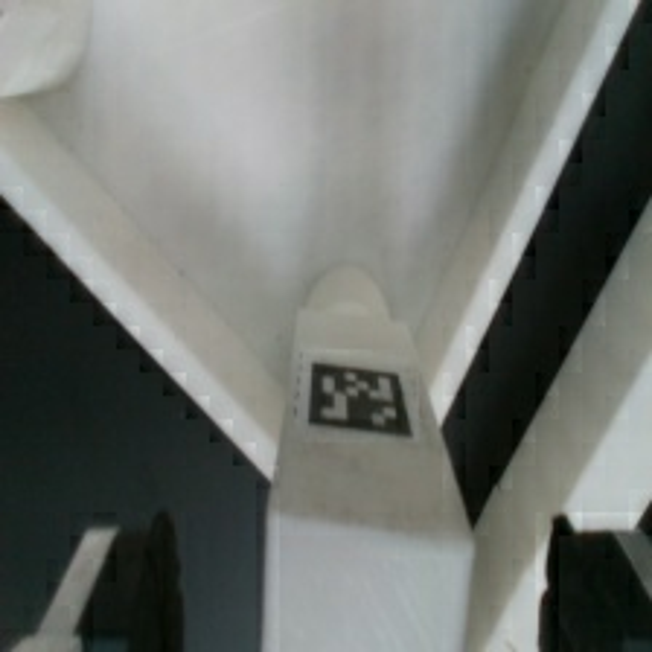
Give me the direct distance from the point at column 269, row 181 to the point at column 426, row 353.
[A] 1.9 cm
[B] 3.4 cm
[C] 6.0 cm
C
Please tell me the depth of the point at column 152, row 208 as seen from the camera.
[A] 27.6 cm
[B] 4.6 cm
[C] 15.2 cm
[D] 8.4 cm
C
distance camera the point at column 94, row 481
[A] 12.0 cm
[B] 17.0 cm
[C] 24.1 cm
B
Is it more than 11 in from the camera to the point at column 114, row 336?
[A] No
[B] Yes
A
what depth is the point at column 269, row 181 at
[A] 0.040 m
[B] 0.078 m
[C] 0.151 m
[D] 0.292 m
C
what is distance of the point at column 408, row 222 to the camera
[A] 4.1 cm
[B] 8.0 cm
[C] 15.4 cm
C
